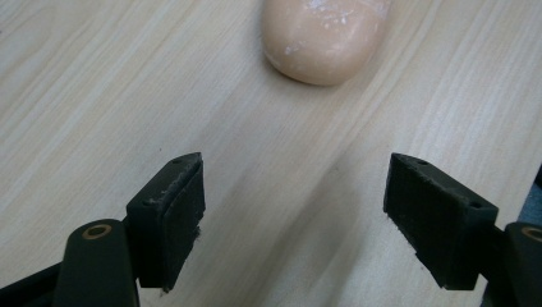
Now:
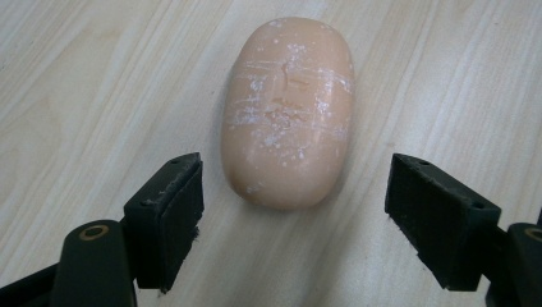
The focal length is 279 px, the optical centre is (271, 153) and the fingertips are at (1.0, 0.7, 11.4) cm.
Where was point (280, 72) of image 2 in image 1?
out of view
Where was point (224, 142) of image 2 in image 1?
[267, 8]
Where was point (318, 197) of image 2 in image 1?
[354, 69]
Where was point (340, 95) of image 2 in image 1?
out of view
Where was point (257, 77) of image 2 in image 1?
out of view
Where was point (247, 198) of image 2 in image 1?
[283, 63]
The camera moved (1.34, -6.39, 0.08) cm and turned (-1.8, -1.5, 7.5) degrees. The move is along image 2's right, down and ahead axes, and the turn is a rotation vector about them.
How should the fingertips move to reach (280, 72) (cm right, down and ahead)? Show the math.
In image 1: out of view, so can't triangulate
Depth by eye ≈ 12.0 cm
Right of the camera = (x - centre x) · depth / focal length = (280 - 271) · 12.0 / 279 = 0.4 cm
Down from the camera = (y - centre y) · depth / focal length = (72 - 153) · 12.0 / 279 = -3.5 cm
From the fingertips = (right, down, depth) - fingertips = (0.4, -3.5, 12.0) - (1.0, 0.7, 11.4) = (-0.6, -4.2, 0.6) cm
Would the fingertips close on that exact spot? no
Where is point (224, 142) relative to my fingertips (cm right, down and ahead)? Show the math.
In image 1: (267, 8)
Lens distortion: small
Without the rotation = (267, 8) rotated by (1.8, 1.5, -7.5) degrees = (255, -2)
Disparity in y = -2 - 142 = -144 px
Pixels from centre = -2 - 153 = -155 px
Depth = (focal length · move down - pixels from centre · move ahead) / disparity = (279 · (-6.39) - (-155) · 0.08) / (-144) = (-1782.81 - (-12.4)) / (-144) = -1770.41 / (-144) = 12.3 cm
Right of the camera = (x - centre x) · depth / focal length = (224 - 271) · 12.3 / 279 = -2.1 cm
Down from the camera = (y - centre y) · depth / focal length = (142 - 153) · 12.3 / 279 = -0.5 cm
From the fingertips = (right, down, depth) - fingertips = (-2.1, -0.5, 12.3) - (1.0, 0.7, 11.4) = (-3.1, -1.2, 0.9) cm
Would the fingertips close on that exact spot? maybe
